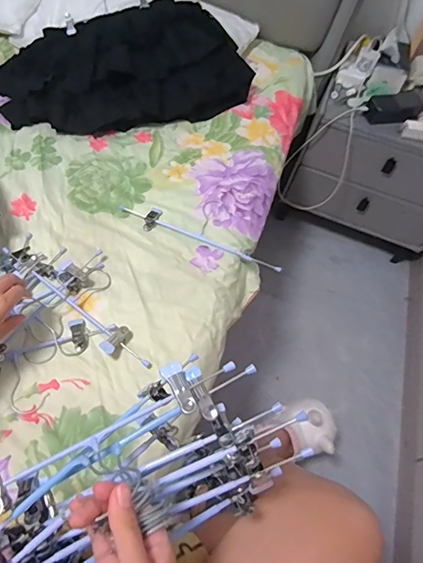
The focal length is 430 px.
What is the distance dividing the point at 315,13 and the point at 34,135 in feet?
2.43

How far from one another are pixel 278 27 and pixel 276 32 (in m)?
0.01

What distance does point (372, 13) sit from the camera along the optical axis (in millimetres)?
1075

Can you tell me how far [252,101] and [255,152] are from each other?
16.5 centimetres

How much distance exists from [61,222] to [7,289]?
0.752 ft

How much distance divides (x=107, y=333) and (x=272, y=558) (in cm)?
34.2

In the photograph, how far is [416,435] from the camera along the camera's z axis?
105.1 cm

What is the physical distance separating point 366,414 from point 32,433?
83.3 cm

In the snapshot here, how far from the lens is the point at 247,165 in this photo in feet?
2.80

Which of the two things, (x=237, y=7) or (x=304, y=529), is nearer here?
(x=304, y=529)

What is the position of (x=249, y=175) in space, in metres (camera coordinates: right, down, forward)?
(0.071, -0.213, 0.838)

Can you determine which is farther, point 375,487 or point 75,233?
point 375,487

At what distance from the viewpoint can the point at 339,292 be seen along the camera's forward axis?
1275mm

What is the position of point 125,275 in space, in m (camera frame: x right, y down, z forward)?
(-0.143, -0.013, 0.684)

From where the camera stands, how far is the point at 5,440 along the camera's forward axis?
52.4cm

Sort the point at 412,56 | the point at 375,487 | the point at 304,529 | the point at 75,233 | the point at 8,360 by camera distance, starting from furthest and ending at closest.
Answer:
the point at 412,56
the point at 375,487
the point at 75,233
the point at 8,360
the point at 304,529

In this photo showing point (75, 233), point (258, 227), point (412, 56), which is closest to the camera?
point (75, 233)

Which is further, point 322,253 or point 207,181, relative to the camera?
point 322,253

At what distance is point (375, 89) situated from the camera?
1116 mm

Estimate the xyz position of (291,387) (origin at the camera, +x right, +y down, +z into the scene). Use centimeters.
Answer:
(18.7, 25.3, 109.9)

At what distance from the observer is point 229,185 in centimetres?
81.6

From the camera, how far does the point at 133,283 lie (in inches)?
26.63

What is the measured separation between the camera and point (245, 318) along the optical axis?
1192 millimetres
